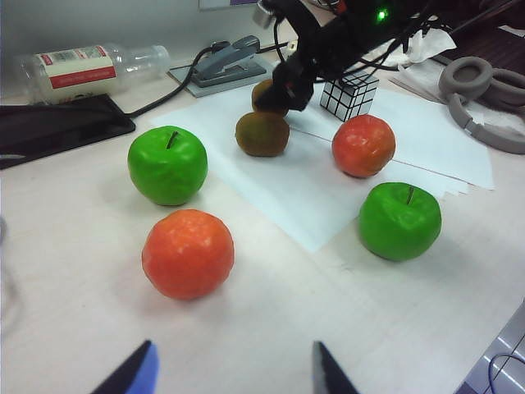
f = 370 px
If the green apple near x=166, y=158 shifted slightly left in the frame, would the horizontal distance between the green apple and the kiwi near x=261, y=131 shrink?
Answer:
no
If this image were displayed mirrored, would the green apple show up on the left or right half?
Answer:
right
